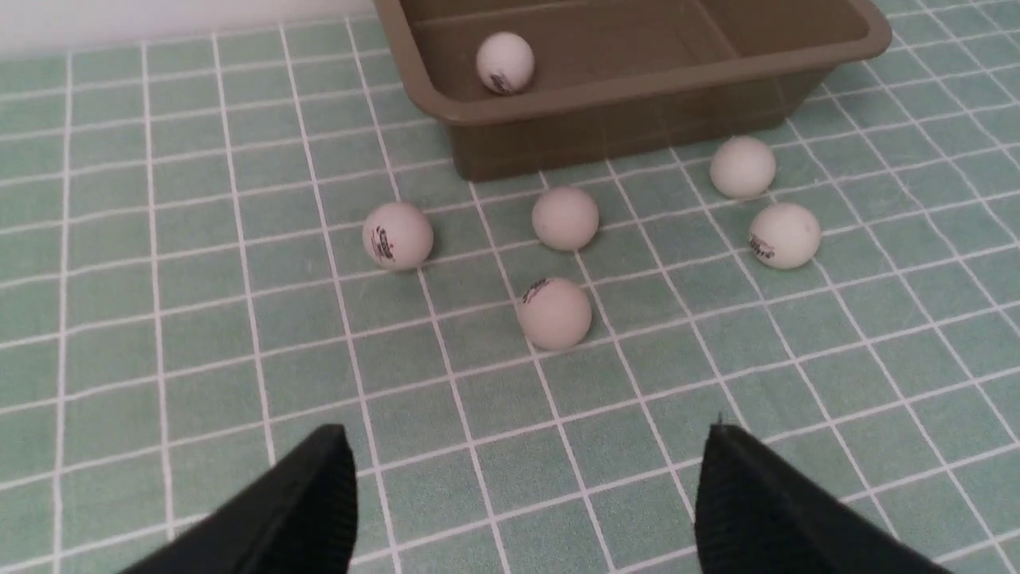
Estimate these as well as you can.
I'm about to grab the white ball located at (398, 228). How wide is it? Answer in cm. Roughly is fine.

approx. 4 centimetres

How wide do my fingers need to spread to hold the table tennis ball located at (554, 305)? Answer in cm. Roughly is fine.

approx. 4 centimetres

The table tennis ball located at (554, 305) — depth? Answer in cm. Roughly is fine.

approx. 38 centimetres

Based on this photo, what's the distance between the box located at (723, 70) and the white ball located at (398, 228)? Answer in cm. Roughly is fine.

approx. 20 centimetres

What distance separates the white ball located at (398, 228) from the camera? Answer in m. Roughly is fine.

approx. 0.39 metres

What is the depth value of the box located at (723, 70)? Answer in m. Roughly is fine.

approx. 0.41 metres

